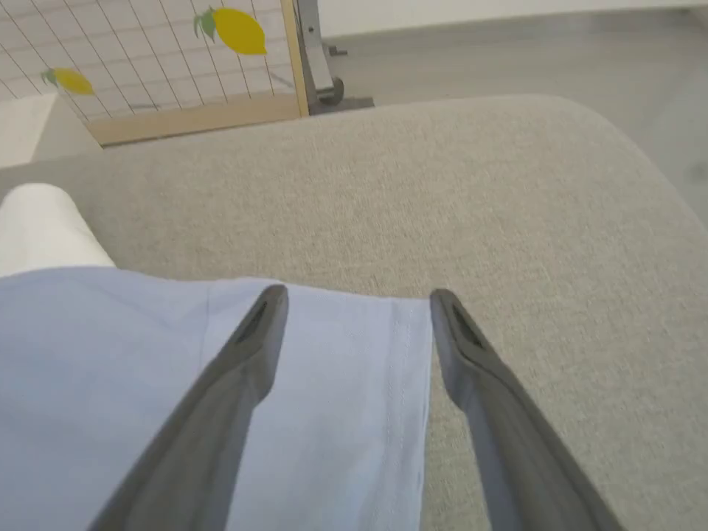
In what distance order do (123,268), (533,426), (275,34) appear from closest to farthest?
(533,426) → (123,268) → (275,34)

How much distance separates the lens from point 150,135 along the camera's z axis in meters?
0.79

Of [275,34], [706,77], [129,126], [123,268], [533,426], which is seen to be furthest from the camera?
[706,77]

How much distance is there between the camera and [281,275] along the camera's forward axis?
223 mm

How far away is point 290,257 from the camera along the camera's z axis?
0.23 meters

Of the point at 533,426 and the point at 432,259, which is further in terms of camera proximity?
the point at 432,259

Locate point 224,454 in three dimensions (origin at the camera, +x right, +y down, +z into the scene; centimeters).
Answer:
(-2.4, 3.5, 6.6)

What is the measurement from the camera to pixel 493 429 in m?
0.07

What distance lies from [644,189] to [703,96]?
38.57 inches

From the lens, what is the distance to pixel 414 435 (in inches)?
7.15

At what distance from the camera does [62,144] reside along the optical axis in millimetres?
663

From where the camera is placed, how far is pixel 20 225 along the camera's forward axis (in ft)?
0.70

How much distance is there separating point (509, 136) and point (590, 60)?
94.1 cm

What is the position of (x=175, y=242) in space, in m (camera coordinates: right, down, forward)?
(-0.117, -0.015, 0.235)

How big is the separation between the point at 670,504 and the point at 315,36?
936 millimetres

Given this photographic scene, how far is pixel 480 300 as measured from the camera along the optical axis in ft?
0.72

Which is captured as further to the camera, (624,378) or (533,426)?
(624,378)

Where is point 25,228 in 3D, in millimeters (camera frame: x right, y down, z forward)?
(-200, -22, 211)

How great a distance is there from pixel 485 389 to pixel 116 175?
0.30 m

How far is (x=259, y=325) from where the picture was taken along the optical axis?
0.09 meters

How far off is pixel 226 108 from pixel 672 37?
1255 millimetres

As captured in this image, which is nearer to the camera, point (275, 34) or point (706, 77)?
point (275, 34)

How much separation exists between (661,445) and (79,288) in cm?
32.9
